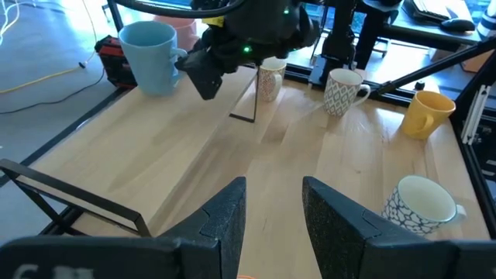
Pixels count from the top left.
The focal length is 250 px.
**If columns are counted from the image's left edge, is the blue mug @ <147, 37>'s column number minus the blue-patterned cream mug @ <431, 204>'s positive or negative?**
negative

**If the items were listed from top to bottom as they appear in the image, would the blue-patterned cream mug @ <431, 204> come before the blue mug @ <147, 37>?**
no

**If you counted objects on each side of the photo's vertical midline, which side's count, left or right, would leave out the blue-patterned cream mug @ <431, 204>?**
left

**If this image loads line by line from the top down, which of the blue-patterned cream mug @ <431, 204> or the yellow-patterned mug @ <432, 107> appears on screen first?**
the yellow-patterned mug

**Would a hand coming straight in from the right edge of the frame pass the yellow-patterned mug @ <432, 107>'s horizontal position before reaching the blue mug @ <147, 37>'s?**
yes

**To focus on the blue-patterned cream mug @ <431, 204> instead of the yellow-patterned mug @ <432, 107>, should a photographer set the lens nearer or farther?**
nearer

